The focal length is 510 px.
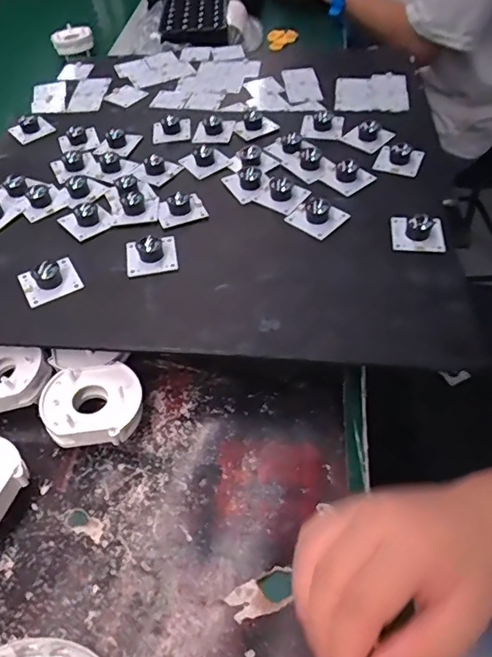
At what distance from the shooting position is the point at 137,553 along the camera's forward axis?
0.333 meters

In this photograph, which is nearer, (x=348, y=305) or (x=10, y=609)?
(x=10, y=609)

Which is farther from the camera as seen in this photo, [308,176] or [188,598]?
[308,176]

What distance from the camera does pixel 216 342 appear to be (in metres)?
0.370

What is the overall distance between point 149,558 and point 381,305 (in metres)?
0.243

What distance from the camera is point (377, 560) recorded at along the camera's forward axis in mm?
229

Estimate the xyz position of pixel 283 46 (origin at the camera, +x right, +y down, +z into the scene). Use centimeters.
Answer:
(6.1, -46.3, 83.2)

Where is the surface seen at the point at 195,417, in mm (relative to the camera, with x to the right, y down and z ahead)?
(-39, 69, 394)

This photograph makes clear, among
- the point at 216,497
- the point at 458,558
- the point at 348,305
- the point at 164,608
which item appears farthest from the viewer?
the point at 348,305

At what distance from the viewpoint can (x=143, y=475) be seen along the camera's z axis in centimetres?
36.6

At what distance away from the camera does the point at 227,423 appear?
0.387m

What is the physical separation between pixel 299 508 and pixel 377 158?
1.210ft

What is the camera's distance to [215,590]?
317 millimetres

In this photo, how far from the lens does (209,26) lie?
2.477 feet

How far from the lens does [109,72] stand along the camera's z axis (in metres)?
0.718

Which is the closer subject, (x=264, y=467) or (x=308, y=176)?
(x=264, y=467)

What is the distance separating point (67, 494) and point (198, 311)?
0.534 feet

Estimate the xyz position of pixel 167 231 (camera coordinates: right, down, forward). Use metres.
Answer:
(-0.071, -0.088, 0.460)

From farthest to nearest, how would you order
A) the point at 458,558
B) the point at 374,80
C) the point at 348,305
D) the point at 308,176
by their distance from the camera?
the point at 374,80 → the point at 308,176 → the point at 348,305 → the point at 458,558

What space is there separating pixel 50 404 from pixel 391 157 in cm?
39.5

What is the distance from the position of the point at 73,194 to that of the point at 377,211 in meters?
0.296

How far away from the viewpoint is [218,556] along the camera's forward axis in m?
0.329

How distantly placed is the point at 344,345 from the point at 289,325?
4.3 cm
